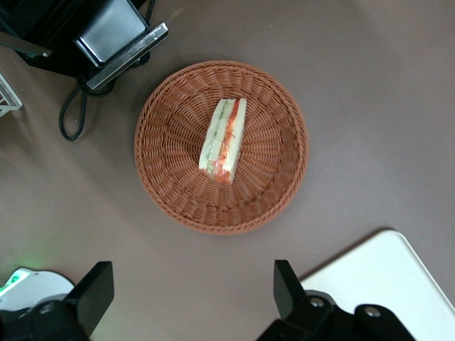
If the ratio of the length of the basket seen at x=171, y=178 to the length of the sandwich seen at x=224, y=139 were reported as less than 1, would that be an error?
yes

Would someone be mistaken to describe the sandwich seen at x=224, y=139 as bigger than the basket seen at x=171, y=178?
yes

